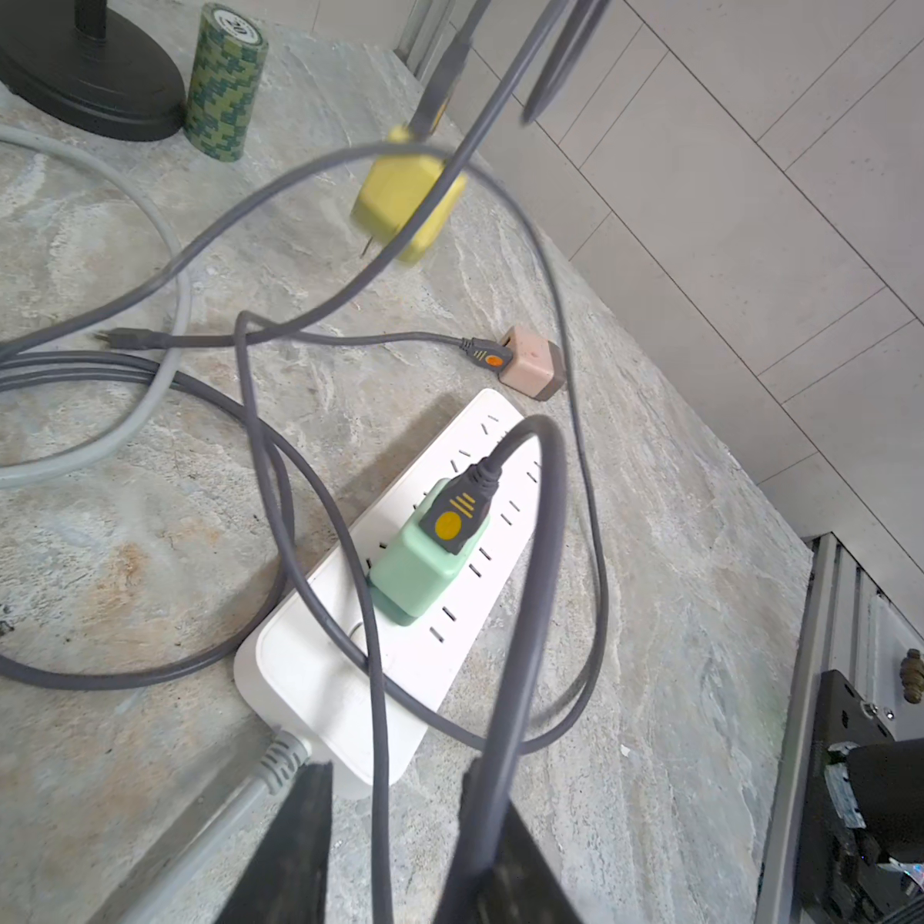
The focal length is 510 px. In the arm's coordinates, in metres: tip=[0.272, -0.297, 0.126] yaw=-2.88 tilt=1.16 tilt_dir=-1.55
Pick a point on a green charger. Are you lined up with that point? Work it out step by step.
Green charger: pixel (399, 575)
Where the gripper would land if lowered straight down: (398, 777)
Error right in the picture ≈ 0.034 m
Error up in the picture ≈ 0.075 m
Picture right, in the arm's axes = (cos(yaw), sin(yaw)) = (cos(-2.88), sin(-2.88)) = (-0.966, -0.259)
Picture up, in the arm's axes = (-sin(yaw), cos(yaw)) = (0.259, -0.966)
Move = error right * picture right + error up * picture up = 0.034 * (-0.966, -0.259) + 0.075 * (0.259, -0.966) = (-0.013, -0.081) m
New position = tip + move = (0.272, -0.297) + (-0.013, -0.081) = (0.259, -0.378) m
Length of the move = sqrt((-0.013)^2 + (-0.081)^2) = 0.082 m
Lined up (within 0.02 m)? 0.082 >= 0.02, so no
